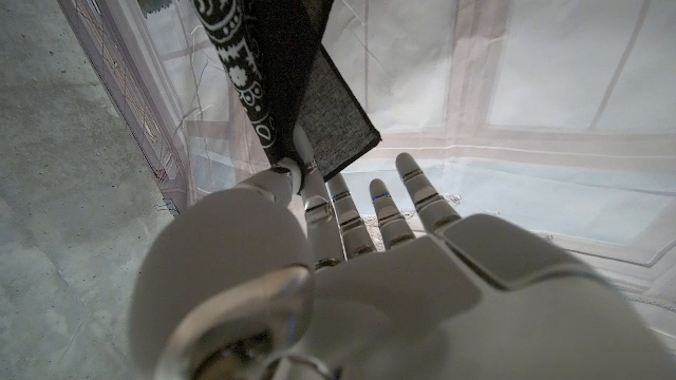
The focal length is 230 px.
Could you estimate how far the spot at pixel [117, 287] is from the camera, in mm? 700
Could you estimate how far the spot at pixel [483, 42] is from the camera, in mm? 196
Could you estimate how far the spot at pixel [294, 156] is from the camera, in mm? 126
Could you estimate how far the spot at pixel [181, 60] is from the camera, in mm? 439
Could you estimate how far the spot at pixel [329, 135] is from the camera, in mm? 146
Could you estimate how far the spot at pixel [164, 52] is from the camera, in mm? 446
I'd like the distance from the camera to the spot at pixel [374, 99]. Use mm. 255
how far apart the spot at pixel [294, 156] and the spot at pixel [164, 52]
Use mm. 495
